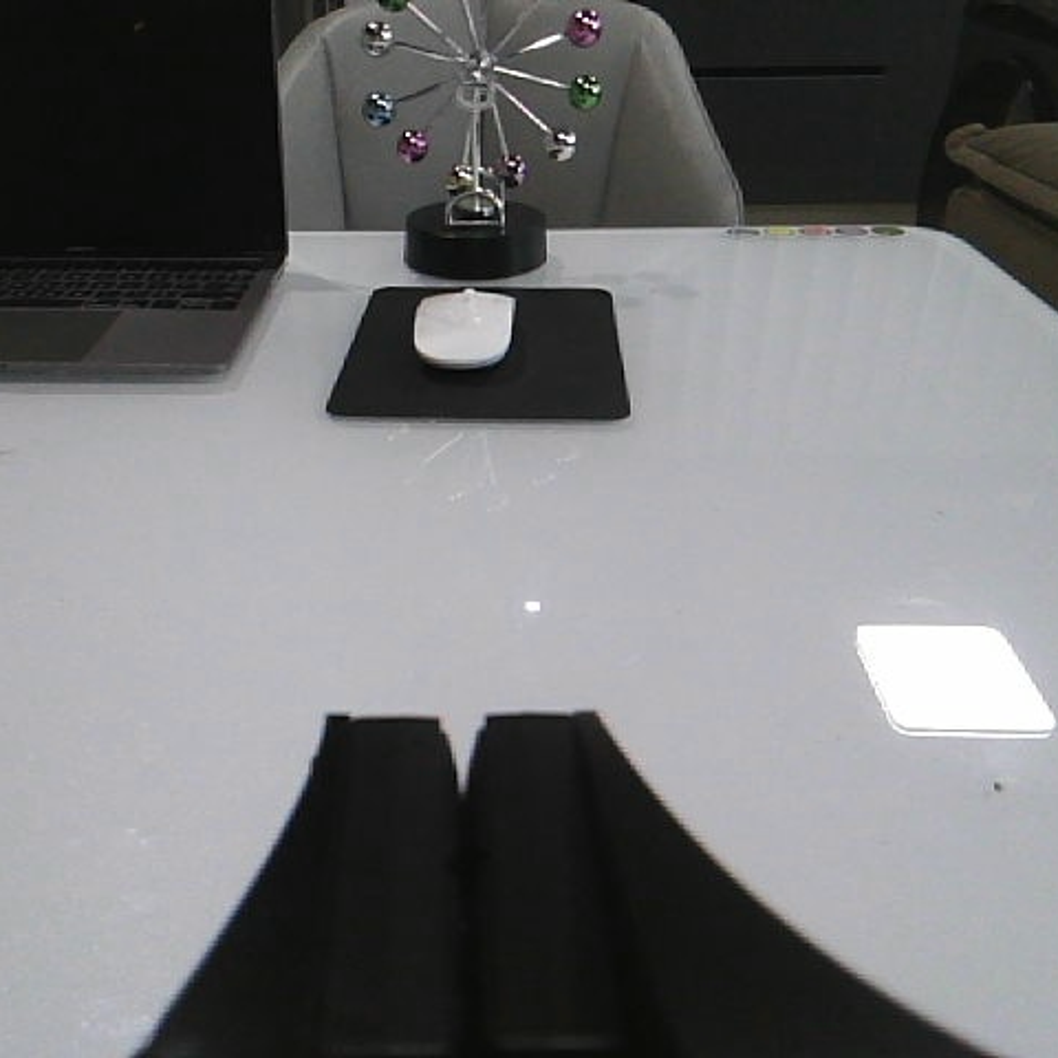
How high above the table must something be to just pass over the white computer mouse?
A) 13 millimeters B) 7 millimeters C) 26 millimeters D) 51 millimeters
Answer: C
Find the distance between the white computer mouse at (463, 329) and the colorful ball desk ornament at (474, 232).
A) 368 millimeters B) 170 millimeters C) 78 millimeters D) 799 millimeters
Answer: B
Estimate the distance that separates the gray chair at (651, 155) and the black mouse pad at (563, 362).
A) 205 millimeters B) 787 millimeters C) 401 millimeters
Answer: C
